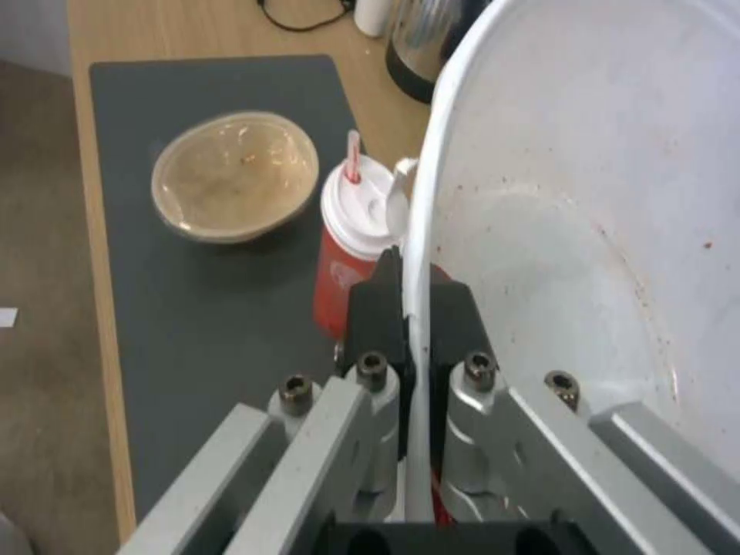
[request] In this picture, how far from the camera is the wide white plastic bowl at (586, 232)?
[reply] 20.3 cm
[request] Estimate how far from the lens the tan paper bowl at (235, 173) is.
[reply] 53.4 cm
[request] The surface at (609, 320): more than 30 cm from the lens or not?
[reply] no
